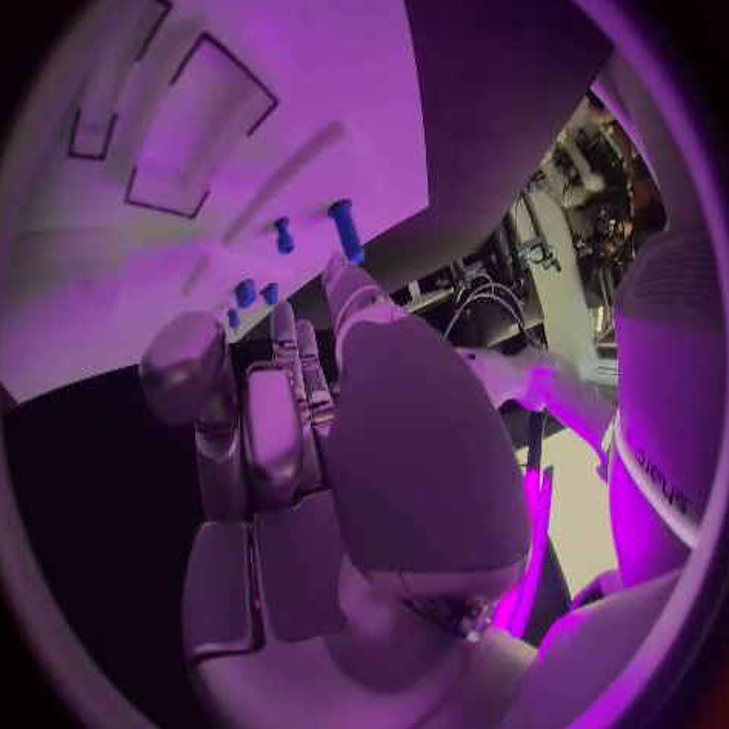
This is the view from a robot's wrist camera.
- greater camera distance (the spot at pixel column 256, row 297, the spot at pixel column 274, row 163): spot at pixel column 256, row 297
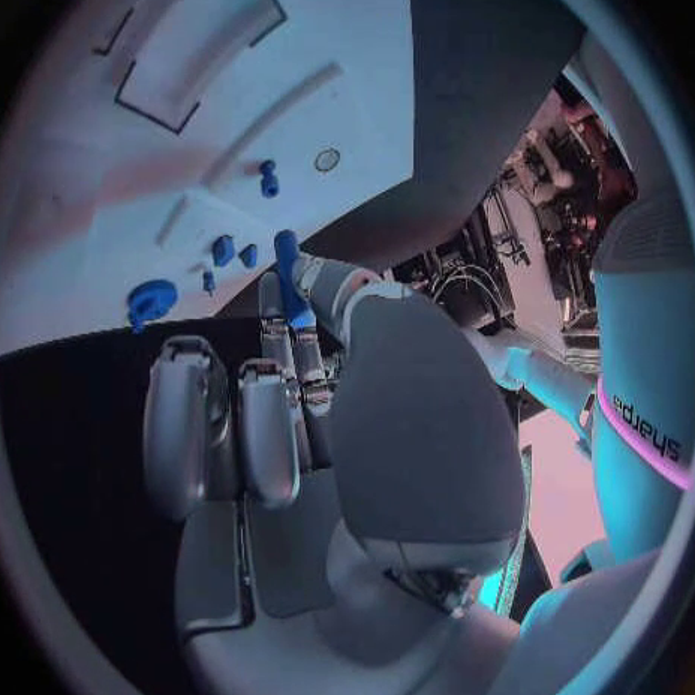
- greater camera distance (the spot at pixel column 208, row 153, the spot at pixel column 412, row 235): spot at pixel column 412, row 235
